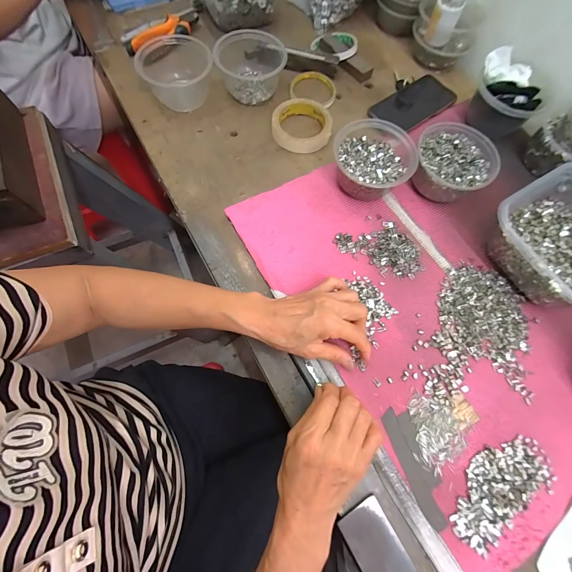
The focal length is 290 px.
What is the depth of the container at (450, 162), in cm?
44.1
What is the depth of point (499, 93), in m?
0.434
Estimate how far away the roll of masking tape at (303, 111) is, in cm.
48.7
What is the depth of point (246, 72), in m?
0.472
